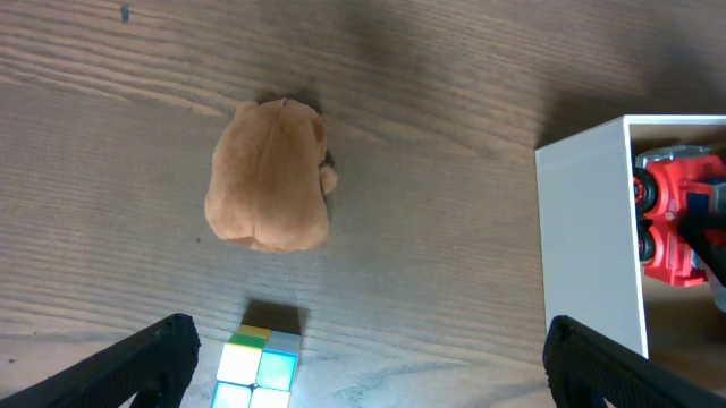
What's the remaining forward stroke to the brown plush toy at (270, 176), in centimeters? Around 14.1 centimeters to go.
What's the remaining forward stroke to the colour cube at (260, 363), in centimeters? Around 10.8 centimeters to go.
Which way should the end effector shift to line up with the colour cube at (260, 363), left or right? I'd say left.
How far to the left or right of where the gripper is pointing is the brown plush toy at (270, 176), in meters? Probably 0.059 meters to the left.
